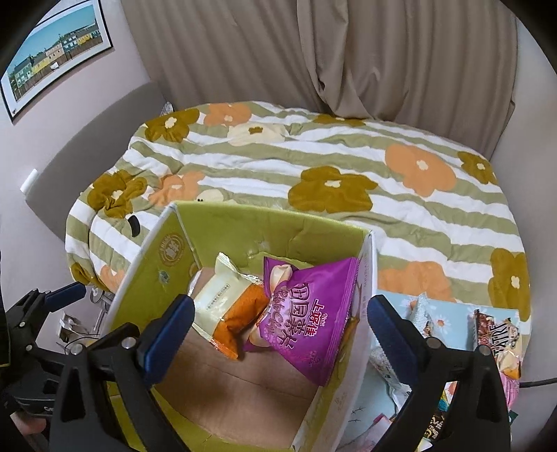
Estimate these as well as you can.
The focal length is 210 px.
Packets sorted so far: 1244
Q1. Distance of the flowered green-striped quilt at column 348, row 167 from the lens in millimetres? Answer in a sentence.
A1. The depth of the flowered green-striped quilt at column 348, row 167 is 657 millimetres.

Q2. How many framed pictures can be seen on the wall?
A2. There is one framed picture on the wall.

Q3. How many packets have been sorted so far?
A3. 1244 packets

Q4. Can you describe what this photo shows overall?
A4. An open box stands in front of a bed with a striped, floral cover, and a couple of packets lie inside it. More colourful packets are piled to the right of the box, and black robotic gripper parts reach in from the left and right. Behind the bed are a grey curtain and a framed picture on the wall.

